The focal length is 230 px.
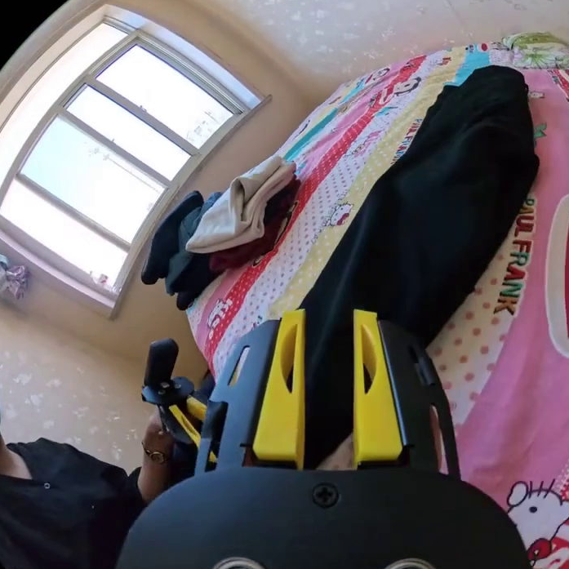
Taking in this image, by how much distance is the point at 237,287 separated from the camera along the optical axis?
23.37 inches

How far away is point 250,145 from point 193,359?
68.73 inches

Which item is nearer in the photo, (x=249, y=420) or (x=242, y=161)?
(x=249, y=420)

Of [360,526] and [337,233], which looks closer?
[360,526]

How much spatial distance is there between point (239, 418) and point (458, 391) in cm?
19.7

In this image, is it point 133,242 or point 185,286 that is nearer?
point 185,286

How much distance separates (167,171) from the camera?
5.263 feet

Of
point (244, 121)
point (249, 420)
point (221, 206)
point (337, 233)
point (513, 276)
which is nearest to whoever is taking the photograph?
point (249, 420)

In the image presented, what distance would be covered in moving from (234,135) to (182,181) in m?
0.493

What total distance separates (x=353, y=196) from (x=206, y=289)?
58.2 cm

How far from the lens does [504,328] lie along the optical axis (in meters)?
0.147

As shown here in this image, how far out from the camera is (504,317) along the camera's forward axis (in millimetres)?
153

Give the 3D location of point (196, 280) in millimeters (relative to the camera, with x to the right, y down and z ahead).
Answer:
(-309, -20, 786)

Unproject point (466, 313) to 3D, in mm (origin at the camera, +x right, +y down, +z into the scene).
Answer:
(186, 23, 186)

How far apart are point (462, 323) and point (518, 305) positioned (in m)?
0.064

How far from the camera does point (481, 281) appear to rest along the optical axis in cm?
18.9

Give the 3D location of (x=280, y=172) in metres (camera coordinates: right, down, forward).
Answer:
(-0.019, -0.315, 0.619)

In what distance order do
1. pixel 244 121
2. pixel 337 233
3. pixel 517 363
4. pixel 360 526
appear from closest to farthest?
pixel 360 526 → pixel 517 363 → pixel 337 233 → pixel 244 121

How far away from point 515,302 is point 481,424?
126 millimetres

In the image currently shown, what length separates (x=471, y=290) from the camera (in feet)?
0.633

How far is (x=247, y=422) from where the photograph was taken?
0.211 feet

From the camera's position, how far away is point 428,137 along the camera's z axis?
1.030 ft

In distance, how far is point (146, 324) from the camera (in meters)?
1.558
